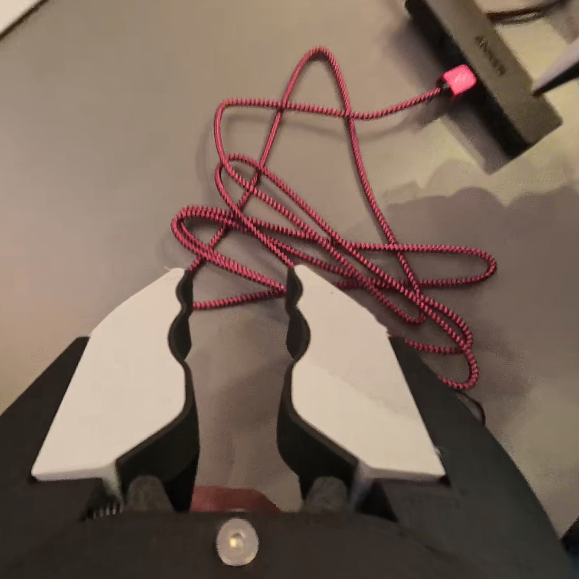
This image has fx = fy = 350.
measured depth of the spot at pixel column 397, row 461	2.6 in.
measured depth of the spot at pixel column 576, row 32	9.6 in.
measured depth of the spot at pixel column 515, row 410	7.8 in.
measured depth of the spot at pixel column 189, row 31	8.1 in.
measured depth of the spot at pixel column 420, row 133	8.5 in.
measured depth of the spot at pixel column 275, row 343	7.2 in.
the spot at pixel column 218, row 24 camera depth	8.2 in.
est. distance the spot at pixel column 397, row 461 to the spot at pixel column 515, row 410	6.5 in.
